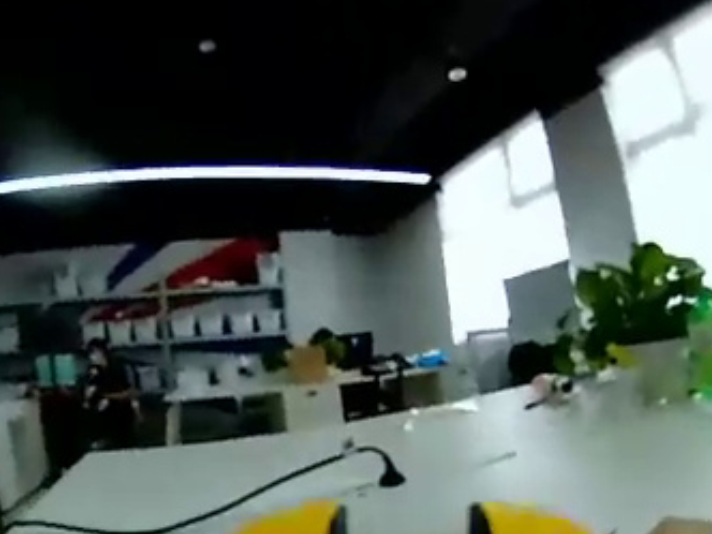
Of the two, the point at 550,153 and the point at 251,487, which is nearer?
the point at 251,487

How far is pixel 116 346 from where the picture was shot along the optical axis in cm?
435.8

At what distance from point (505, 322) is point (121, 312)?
4.001 m

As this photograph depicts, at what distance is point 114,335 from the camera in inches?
172.41

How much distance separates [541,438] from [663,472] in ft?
1.001

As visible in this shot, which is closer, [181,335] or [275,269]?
[181,335]

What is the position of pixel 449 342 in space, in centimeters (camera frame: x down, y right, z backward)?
(75.0, 93.2, -438.9)

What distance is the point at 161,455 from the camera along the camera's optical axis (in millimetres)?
887

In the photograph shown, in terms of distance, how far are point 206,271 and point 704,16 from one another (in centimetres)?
520.8

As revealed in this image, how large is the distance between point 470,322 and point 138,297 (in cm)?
356.8

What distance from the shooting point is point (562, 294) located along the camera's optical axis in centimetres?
259.5

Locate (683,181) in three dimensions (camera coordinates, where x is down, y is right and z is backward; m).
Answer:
(-0.555, 1.879, -2.082)

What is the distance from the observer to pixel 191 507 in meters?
0.522

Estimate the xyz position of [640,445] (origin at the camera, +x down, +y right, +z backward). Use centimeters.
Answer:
(25.3, 40.7, -51.5)

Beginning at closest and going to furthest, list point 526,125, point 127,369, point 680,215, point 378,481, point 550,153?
point 378,481, point 680,215, point 550,153, point 526,125, point 127,369

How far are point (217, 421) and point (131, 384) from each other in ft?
3.416

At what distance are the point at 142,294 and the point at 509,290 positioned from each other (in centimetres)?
382.6

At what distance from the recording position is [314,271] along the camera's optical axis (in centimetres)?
542.6

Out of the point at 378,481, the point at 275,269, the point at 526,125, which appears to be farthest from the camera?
the point at 275,269

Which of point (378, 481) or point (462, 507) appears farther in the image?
point (378, 481)

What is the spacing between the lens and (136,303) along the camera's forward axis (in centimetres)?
460.7

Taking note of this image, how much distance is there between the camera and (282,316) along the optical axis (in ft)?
16.685

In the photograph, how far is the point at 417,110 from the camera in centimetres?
355.7
